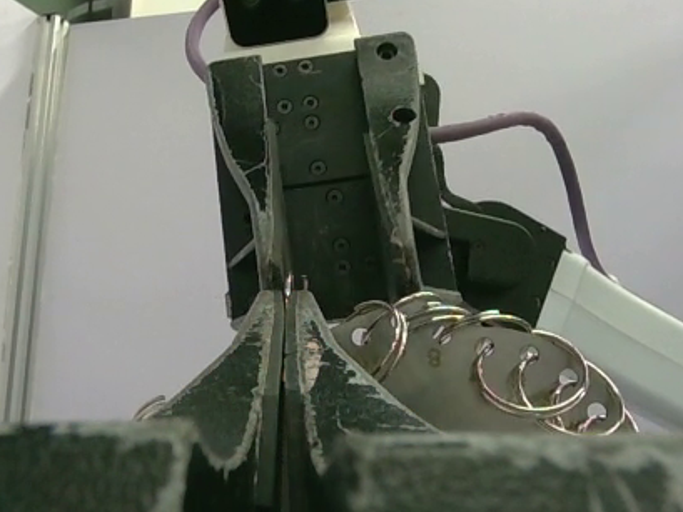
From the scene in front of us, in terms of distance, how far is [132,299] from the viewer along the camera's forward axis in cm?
85.7

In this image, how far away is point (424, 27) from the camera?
32.20 inches

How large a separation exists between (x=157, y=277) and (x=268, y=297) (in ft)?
2.457

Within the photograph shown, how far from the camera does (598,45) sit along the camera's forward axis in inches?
29.98

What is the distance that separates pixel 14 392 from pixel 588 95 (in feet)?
2.701

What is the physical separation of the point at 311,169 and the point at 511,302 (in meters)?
0.140

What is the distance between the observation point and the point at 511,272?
1.025 feet

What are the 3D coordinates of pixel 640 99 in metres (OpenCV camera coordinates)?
(0.335, -0.177, 0.743)

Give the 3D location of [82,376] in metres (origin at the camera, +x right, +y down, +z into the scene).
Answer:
(-0.348, 0.162, 0.861)

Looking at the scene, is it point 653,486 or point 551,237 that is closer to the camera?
point 653,486

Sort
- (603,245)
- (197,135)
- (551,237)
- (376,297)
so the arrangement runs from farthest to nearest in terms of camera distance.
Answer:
1. (197,135)
2. (603,245)
3. (551,237)
4. (376,297)

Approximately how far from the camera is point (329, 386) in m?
0.092

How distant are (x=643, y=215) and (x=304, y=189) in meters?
0.604

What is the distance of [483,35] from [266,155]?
66.8 cm

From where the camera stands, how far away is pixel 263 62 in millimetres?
254

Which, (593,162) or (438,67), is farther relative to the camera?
(438,67)

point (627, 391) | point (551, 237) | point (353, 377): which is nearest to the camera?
point (353, 377)

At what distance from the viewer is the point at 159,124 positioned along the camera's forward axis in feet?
2.889

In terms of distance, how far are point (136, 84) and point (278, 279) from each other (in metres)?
0.829

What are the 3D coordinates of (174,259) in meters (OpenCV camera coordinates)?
(-0.221, 0.004, 0.849)

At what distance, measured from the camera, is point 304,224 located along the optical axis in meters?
0.227

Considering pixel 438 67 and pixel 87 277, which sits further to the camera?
pixel 87 277

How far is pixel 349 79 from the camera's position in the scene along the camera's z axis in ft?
0.770
